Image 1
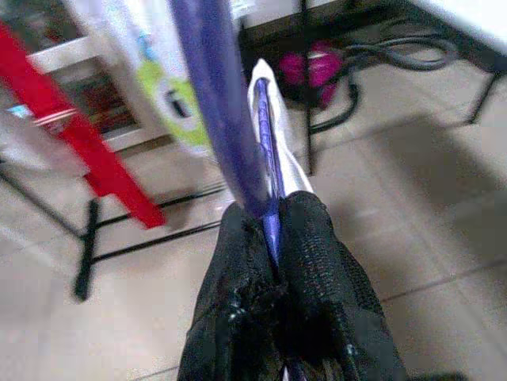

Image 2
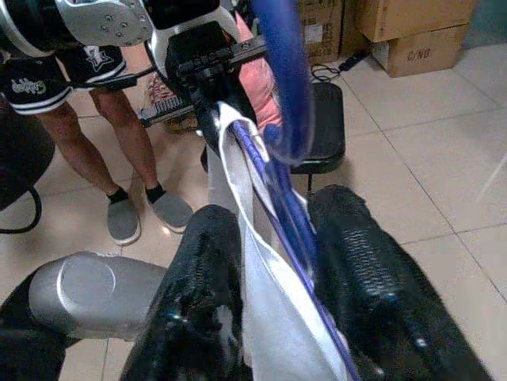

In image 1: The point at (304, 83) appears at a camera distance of 742 mm.
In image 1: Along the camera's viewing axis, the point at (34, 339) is 853 mm out.
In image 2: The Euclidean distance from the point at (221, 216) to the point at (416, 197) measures 1148 mm.
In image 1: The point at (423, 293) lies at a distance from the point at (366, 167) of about 394 mm.
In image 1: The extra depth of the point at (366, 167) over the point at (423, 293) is 214 mm.
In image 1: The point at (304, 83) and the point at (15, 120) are 578 mm apart.
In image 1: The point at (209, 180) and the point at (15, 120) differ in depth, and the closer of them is the point at (15, 120).
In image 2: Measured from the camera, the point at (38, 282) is 313 mm away.
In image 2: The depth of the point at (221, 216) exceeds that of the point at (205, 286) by 23 mm.
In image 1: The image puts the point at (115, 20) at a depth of 585 mm.
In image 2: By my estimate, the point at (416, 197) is 1086 mm from the camera.
